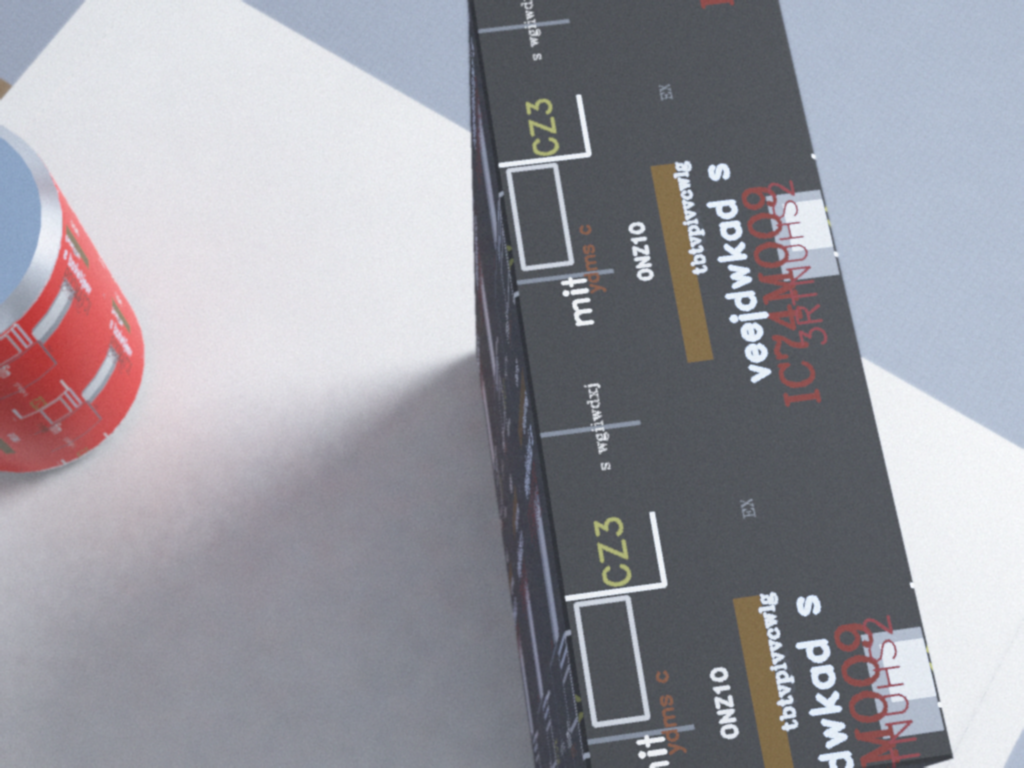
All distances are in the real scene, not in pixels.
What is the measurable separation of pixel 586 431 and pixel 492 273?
3.22 inches

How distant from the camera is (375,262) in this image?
0.508m

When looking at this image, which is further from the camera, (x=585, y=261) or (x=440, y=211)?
(x=440, y=211)

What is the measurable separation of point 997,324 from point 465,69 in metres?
0.719

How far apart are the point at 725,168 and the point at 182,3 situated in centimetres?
31.6

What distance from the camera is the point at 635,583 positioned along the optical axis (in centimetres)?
25.9

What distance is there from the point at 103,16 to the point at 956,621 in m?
0.361

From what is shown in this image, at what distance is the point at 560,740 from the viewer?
31.0 cm

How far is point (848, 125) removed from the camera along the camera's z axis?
6.075ft

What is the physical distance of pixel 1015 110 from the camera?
1862 mm

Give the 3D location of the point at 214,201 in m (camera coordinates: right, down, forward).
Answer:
(-0.103, -0.063, 0.515)

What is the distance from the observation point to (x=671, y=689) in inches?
9.95

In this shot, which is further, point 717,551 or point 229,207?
point 229,207

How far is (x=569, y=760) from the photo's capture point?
0.290m

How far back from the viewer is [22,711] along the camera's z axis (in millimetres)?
457

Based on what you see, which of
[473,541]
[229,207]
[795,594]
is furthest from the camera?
[229,207]

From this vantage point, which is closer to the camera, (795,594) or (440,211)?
(795,594)

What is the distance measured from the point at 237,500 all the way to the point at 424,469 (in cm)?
6.1

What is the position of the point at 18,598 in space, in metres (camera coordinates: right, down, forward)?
(-0.155, 0.067, 0.469)

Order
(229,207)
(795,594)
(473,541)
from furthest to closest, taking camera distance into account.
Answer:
(229,207) → (473,541) → (795,594)

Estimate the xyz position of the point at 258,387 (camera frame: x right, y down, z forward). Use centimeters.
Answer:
(-8.4, 0.1, 49.3)

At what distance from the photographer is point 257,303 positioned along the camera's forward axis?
50.3 centimetres

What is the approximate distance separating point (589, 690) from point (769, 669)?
0.031m
